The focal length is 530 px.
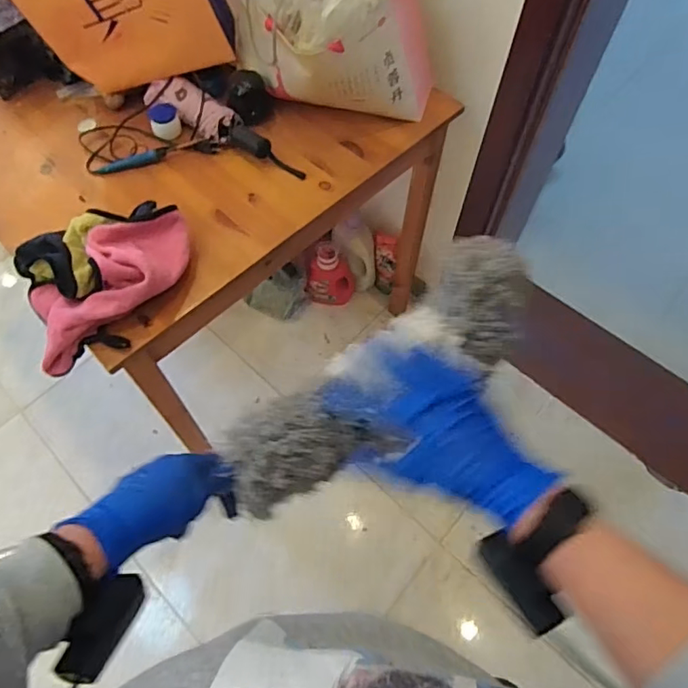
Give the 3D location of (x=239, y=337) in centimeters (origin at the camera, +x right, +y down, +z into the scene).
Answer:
(-30.1, -2.6, 150.6)

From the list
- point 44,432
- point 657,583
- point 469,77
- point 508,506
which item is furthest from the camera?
point 44,432

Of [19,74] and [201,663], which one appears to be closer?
[201,663]

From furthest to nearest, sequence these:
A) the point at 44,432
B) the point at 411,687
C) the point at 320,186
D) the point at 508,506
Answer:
the point at 44,432, the point at 320,186, the point at 508,506, the point at 411,687

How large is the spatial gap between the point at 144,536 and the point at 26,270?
18.81 inches

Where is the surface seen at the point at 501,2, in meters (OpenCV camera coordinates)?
(0.245, -0.535, 0.777)

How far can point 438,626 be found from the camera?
1.164 meters

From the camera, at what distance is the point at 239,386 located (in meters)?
1.525

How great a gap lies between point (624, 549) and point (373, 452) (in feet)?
0.734

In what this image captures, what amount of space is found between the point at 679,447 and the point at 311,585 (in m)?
1.035

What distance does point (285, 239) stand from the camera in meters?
0.780

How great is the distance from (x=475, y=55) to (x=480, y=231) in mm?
383

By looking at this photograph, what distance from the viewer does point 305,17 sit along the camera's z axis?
68.4 cm

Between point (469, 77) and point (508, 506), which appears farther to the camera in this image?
point (469, 77)

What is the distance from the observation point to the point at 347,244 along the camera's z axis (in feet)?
4.625

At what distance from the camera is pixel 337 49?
0.713 metres

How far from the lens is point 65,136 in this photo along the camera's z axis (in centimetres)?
86.3

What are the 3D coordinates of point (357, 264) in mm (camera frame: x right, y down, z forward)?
(35, -229, 1460)

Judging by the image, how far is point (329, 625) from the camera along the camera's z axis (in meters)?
0.363

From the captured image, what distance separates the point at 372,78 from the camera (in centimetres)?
78.1

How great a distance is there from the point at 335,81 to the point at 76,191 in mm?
441

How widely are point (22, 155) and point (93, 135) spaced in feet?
0.389

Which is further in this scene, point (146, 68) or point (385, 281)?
point (385, 281)
